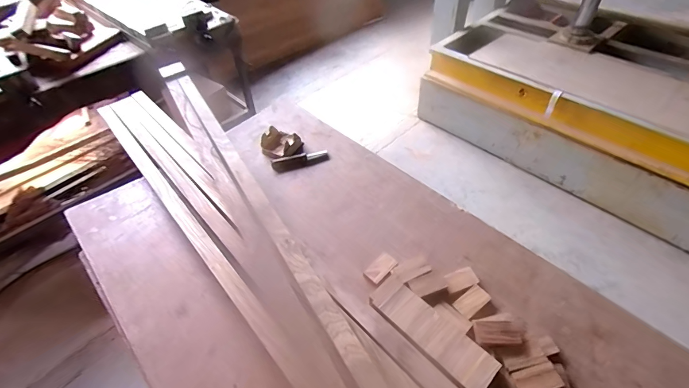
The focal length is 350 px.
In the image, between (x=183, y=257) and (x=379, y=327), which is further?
(x=183, y=257)

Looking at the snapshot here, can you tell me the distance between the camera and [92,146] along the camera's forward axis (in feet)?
7.514

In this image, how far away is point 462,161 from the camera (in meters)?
2.020

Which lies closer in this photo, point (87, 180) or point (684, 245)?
point (684, 245)

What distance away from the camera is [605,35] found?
200.5 cm

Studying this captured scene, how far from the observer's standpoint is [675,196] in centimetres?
159.2

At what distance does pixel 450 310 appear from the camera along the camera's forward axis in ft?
2.525

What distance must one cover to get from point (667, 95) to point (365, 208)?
180.2cm

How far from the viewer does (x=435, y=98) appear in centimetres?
216.8

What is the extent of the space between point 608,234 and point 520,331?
54.60 inches

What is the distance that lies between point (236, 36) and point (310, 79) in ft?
2.616

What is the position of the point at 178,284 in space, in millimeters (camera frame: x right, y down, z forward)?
(-407, 220, 852)

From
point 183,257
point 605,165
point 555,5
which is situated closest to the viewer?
point 183,257

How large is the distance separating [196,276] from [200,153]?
16.70 inches

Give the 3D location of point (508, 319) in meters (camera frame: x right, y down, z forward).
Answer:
(0.335, 0.256, 0.712)

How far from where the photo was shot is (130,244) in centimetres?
94.0

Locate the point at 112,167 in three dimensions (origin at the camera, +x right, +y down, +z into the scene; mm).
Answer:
(-1394, -161, 2089)

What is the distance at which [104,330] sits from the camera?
1.515 meters

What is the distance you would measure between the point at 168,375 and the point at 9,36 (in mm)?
1817

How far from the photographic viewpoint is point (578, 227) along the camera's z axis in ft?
5.726

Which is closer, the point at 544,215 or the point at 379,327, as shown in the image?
the point at 379,327

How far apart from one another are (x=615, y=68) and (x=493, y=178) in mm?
843

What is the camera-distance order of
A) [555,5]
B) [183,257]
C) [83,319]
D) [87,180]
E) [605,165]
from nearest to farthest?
[183,257] < [83,319] < [605,165] < [87,180] < [555,5]
